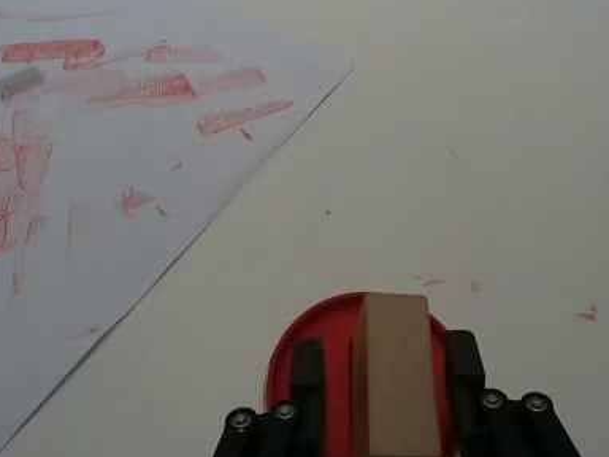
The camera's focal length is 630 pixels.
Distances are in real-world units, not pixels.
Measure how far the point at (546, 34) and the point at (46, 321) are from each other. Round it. roughly 0.27 meters
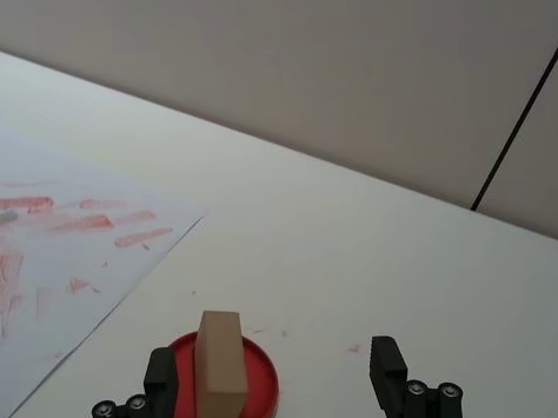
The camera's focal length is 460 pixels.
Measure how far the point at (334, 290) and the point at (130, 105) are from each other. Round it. roughly 0.30 meters
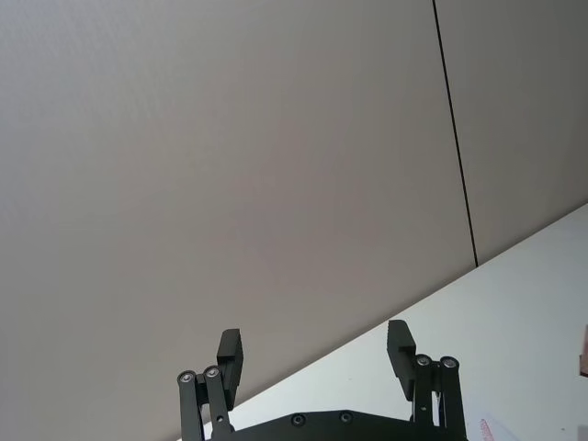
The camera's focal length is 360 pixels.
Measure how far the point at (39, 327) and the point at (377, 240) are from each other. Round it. roughly 0.39 meters
